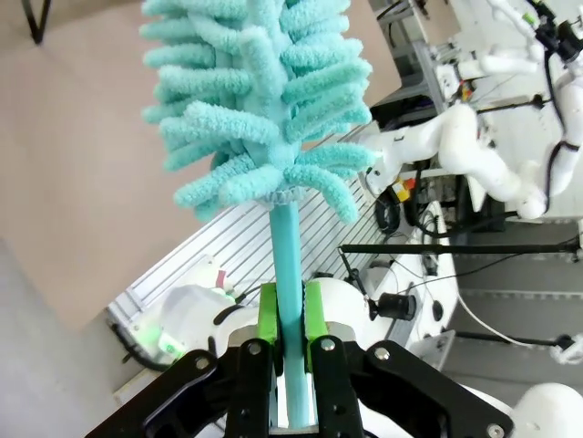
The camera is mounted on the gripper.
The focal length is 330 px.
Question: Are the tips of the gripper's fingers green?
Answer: Yes, the gripper's fingertips are bright green.

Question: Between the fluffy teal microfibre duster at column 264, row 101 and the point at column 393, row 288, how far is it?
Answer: 1.051 m.

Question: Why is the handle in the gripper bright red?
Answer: The handle isn't red; it's teal.

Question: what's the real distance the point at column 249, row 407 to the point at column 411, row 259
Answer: 1.152 m.

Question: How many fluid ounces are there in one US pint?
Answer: 16 US fluid ounces

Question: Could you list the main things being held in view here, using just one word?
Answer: Duster

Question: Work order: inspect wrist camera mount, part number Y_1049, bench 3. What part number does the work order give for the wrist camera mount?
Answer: The part number is Y_1049.

